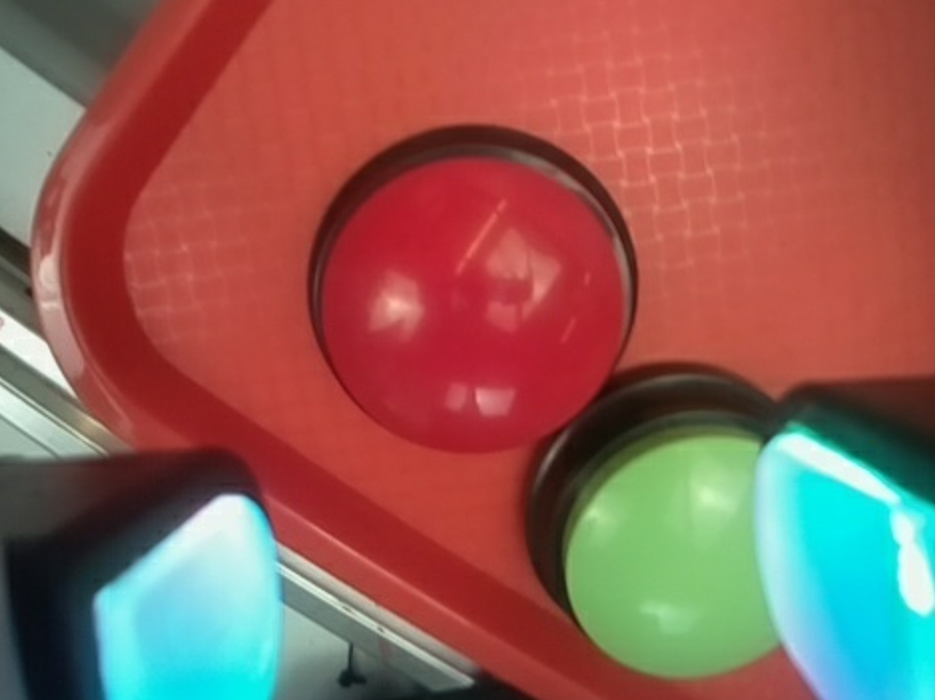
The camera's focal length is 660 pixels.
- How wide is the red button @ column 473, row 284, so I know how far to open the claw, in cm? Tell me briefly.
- The real-world width of the red button @ column 473, row 284 is close to 7.4 cm.
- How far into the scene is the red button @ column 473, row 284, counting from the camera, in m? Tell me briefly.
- The estimated depth of the red button @ column 473, row 284 from the camera is 0.148 m.
